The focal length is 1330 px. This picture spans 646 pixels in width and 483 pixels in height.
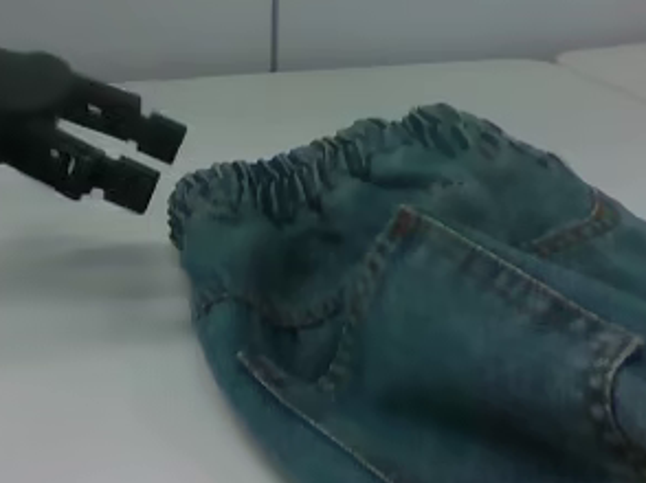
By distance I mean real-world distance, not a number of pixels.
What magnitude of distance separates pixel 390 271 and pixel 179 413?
3.58 inches

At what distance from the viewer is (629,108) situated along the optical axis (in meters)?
0.858

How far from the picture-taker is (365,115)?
83.7 centimetres

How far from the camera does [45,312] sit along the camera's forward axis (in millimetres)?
549

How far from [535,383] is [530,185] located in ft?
0.425

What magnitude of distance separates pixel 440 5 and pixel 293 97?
148mm

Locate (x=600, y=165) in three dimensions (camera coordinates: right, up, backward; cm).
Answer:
(15.2, 4.2, -75.0)

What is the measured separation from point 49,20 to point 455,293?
49.9 centimetres

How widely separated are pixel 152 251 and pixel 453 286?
0.194 meters

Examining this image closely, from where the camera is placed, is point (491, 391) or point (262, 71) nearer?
point (491, 391)

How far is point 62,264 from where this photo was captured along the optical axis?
597mm

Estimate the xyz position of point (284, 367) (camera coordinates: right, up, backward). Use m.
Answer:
(-0.014, -0.046, -0.490)

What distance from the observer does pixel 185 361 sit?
0.512 meters

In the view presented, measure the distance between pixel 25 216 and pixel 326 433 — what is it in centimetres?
26.1

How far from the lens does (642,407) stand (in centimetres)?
41.1

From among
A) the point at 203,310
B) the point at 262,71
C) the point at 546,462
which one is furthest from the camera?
the point at 262,71

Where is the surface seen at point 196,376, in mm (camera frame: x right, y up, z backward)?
(-47, -50, -499)

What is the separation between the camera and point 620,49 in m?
1.002

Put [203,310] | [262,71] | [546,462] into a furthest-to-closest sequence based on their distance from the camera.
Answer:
1. [262,71]
2. [203,310]
3. [546,462]

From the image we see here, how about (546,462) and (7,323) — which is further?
(7,323)

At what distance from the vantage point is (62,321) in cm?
54.0

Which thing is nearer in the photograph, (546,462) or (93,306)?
(546,462)

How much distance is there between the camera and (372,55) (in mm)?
953
